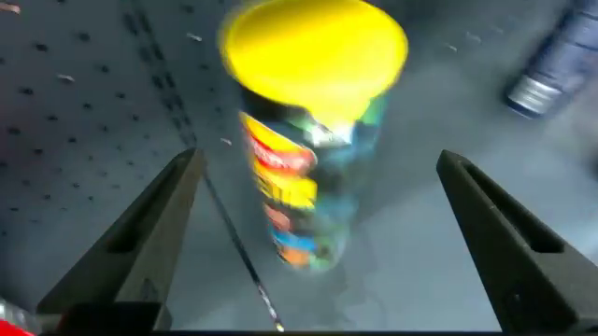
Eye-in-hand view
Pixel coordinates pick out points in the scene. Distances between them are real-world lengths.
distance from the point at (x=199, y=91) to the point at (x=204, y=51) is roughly 42 mm
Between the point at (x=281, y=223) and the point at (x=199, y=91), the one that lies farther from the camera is the point at (x=199, y=91).
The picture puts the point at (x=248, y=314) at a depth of 260 mm.
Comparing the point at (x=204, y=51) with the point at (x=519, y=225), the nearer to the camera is the point at (x=519, y=225).
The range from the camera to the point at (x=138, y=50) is 254 mm.
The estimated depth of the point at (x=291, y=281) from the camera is 274 mm.
